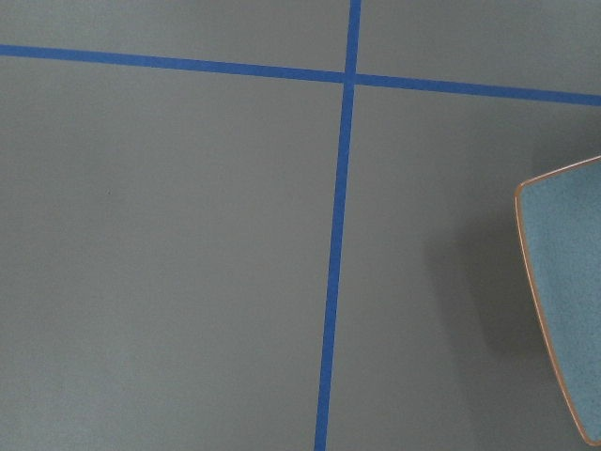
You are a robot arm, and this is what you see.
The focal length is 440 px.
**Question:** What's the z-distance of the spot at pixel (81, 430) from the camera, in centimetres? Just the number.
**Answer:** 38.7

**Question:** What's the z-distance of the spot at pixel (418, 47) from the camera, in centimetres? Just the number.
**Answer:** 39.9

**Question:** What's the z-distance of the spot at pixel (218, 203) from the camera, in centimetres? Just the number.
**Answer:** 39.3

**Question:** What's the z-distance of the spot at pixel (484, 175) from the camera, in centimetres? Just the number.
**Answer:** 39.5

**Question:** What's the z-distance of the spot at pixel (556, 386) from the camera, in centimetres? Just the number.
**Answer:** 39.0

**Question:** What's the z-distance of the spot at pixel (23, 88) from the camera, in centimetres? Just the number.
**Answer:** 39.6

